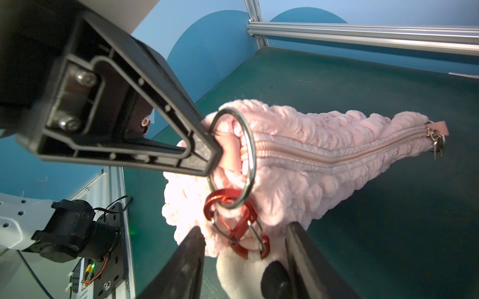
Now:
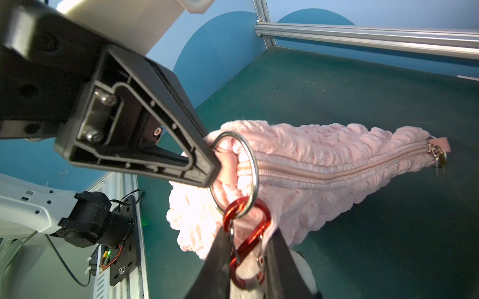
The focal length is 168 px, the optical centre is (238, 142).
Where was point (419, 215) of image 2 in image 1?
[423, 213]
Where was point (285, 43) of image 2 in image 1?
[277, 43]
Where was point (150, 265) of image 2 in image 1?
[139, 279]
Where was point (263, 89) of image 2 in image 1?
[257, 89]
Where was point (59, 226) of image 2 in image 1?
[33, 240]
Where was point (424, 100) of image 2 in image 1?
[419, 96]
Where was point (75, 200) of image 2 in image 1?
[53, 210]
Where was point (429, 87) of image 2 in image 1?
[423, 83]
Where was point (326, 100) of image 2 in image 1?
[322, 98]
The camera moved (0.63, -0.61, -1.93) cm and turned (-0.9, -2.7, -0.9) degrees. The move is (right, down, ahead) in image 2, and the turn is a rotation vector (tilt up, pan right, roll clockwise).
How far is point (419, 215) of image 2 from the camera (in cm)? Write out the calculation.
In image 1: (423, 213)
Lens distortion: small
Without the rotation = (423, 213) rotated by (0.9, 2.7, 0.9) degrees = (439, 217)
Disparity in x = 439 - 419 = 20 px
Pixels from centre = 439 - 238 = 201 px
Depth = (focal length · move right - pixels from centre · move ahead) / disparity = (168 · 0.63 - 201 · (-1.93)) / 20 = (105.84 - (-387.93)) / 20 = 493.77 / 20 = 24.7 cm
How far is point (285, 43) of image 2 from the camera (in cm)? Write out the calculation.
In image 1: (277, 43)
Lens distortion: small, but non-square pixels can throw off triangulation
Depth by eye ≈ 67.3 cm
